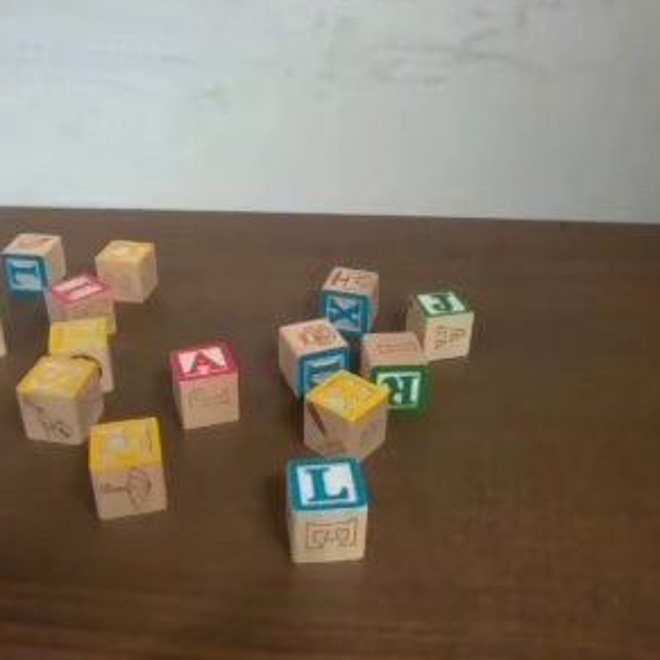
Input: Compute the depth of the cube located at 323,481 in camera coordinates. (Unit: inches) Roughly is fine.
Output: I'd say 12 inches.
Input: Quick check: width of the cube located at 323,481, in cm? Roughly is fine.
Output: It measures about 3 centimeters.
